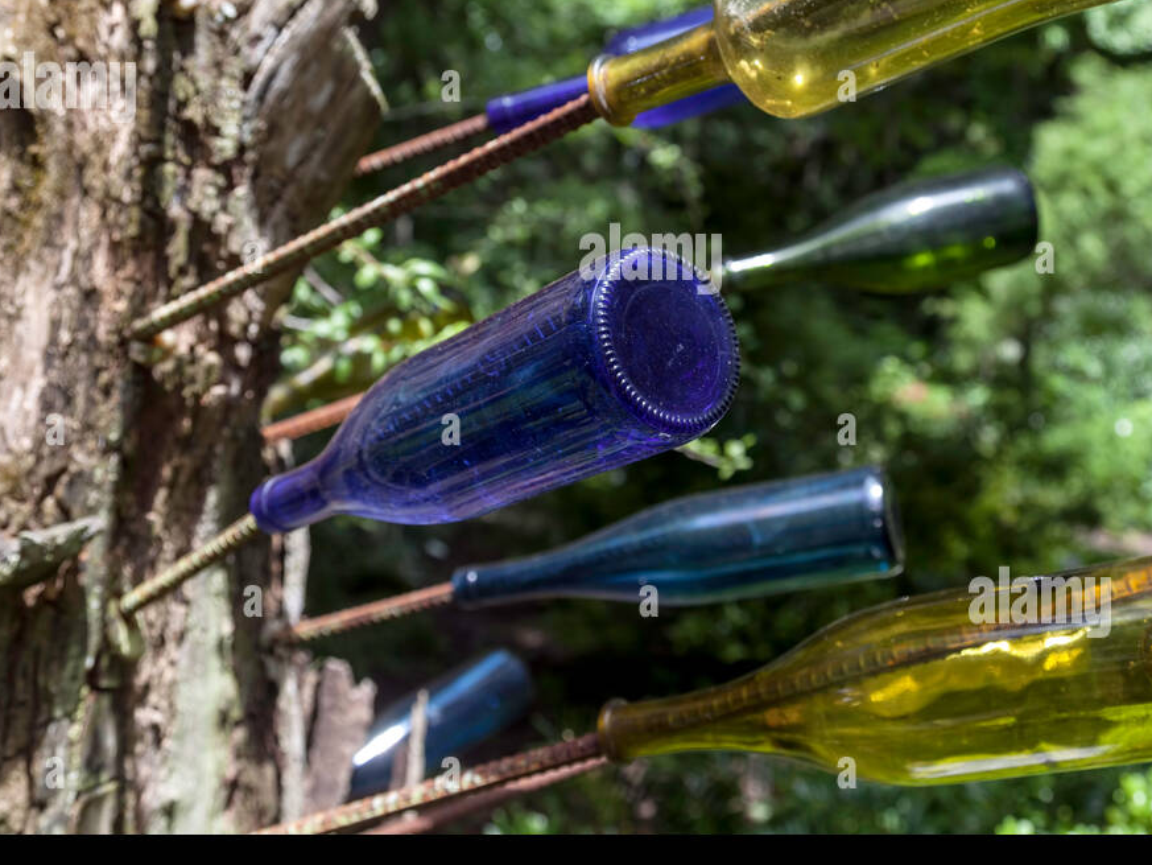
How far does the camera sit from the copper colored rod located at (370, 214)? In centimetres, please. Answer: It's roughly 71.6 cm from the lens.
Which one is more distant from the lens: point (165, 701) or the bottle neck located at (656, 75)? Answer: That would be point (165, 701).
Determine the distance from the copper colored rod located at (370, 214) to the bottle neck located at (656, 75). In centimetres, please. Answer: I get 13.0 cm.
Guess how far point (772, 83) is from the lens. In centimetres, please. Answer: Roughly 64.9 cm.
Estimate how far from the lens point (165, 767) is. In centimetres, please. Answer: 87.3 cm from the camera.
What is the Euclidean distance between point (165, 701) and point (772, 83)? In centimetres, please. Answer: It comes to 45.3 cm.
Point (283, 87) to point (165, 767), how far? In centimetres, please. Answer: Roughly 33.8 cm.
